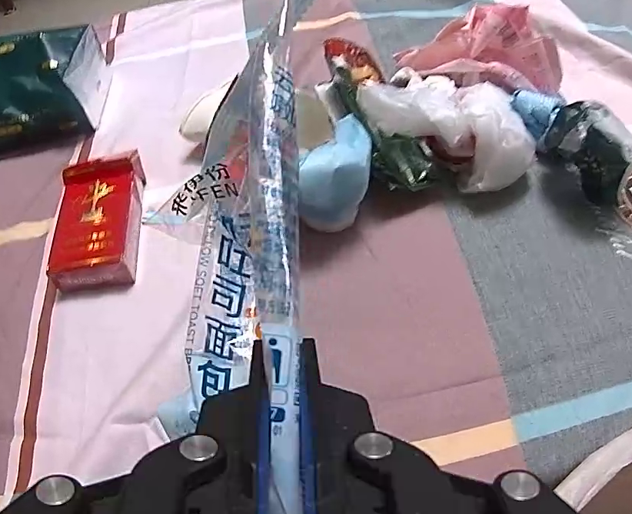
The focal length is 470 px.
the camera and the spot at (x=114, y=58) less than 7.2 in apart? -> No.
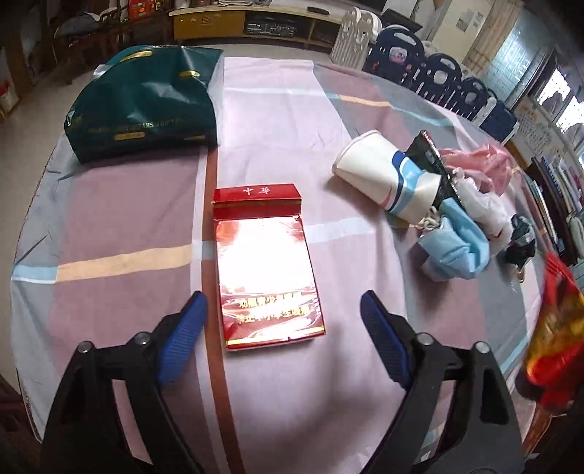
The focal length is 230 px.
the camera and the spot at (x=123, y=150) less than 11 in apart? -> Yes.
